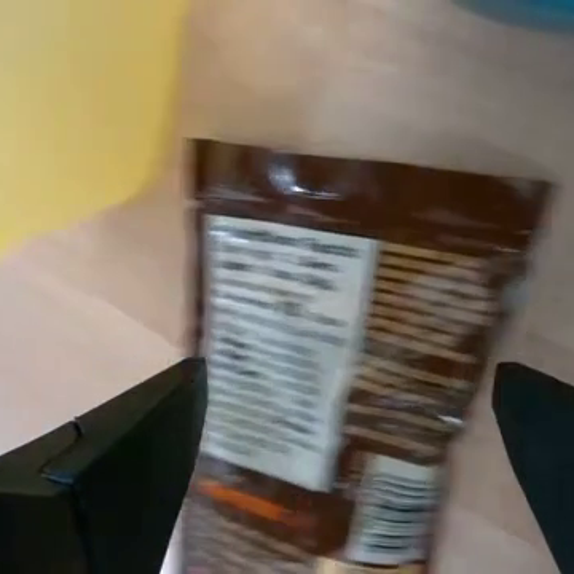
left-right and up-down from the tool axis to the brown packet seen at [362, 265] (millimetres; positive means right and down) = [3, -23]
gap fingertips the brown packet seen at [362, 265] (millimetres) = 25
